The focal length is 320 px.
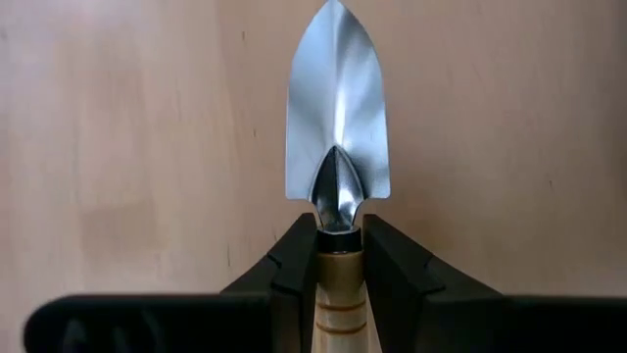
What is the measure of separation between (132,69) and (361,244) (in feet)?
0.485

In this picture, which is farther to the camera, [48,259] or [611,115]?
[48,259]

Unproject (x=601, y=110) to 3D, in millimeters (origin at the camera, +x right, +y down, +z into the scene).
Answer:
(102, -23, 111)

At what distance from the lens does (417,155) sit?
0.125 meters

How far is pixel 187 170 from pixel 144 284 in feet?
0.195

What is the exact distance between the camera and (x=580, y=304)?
3.5 centimetres

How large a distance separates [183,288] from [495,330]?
0.458 ft

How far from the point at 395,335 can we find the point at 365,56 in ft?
0.261

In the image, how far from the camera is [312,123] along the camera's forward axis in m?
0.101

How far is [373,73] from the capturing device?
0.099 meters

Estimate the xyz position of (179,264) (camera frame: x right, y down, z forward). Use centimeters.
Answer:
(-6.2, 4.1, 14.8)

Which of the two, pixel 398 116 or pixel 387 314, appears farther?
pixel 398 116

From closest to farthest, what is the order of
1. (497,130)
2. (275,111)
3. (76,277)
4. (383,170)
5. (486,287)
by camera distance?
1. (486,287)
2. (383,170)
3. (497,130)
4. (275,111)
5. (76,277)

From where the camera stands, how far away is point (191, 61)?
0.154 m

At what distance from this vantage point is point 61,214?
0.552 ft

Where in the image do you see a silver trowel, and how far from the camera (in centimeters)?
[335, 118], 9.9 centimeters

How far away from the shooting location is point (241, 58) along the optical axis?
0.147m

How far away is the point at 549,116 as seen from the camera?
0.115 meters
